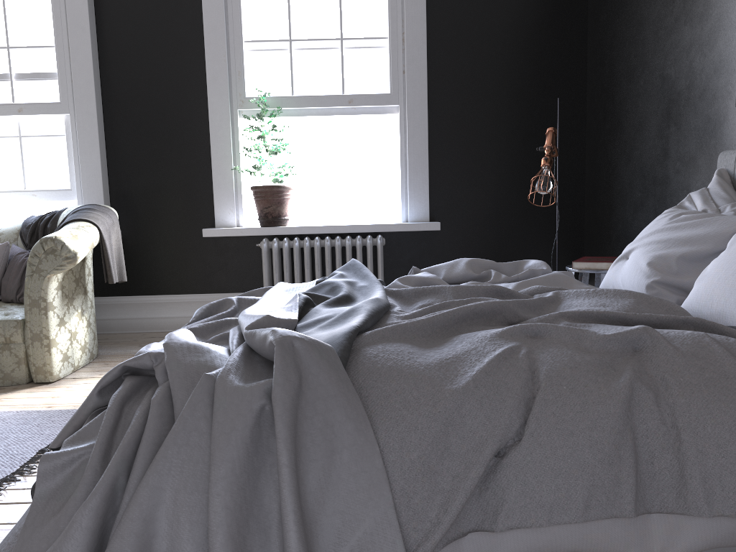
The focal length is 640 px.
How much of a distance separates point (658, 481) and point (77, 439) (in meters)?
1.43

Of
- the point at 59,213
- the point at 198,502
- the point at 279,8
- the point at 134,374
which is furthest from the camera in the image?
the point at 279,8

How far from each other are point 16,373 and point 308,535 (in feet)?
11.0

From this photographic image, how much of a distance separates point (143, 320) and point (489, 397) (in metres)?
4.68

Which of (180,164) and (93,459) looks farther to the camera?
(180,164)

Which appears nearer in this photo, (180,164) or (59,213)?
(59,213)

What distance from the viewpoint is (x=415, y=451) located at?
4.96 ft

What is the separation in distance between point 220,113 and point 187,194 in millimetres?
760

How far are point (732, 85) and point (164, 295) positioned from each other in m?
4.54

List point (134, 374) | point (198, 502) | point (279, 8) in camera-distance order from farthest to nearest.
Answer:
point (279, 8) → point (134, 374) → point (198, 502)

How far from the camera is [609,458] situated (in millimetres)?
1518

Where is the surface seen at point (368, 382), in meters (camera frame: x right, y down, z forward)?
(0.00, 0.24, 1.63)

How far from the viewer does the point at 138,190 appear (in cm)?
556

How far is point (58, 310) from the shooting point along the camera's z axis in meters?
4.12

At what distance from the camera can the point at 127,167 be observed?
553 cm

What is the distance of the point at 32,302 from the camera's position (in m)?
3.99

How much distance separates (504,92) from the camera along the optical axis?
549 cm

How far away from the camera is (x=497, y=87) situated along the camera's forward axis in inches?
216

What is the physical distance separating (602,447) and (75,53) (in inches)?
209

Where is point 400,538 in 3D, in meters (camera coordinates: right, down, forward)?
(0.07, 0.57, 1.45)

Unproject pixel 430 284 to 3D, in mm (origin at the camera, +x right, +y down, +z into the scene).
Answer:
(276, -20, 2829)

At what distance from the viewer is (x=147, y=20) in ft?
17.6

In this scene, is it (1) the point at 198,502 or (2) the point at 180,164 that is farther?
(2) the point at 180,164
